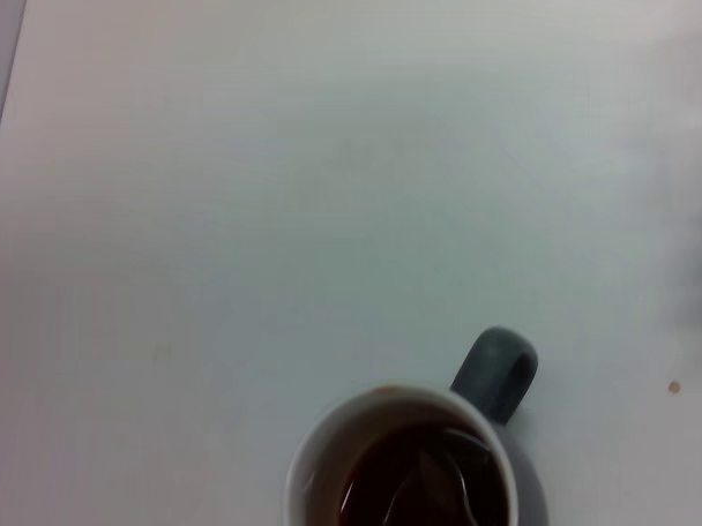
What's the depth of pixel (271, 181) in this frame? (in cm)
39.9 cm

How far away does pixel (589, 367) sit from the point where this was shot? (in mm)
311 mm

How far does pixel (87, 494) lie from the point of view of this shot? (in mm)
356 mm

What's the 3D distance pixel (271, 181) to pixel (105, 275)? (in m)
0.110 m

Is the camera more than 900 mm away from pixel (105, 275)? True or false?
False

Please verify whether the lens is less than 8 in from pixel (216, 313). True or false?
False

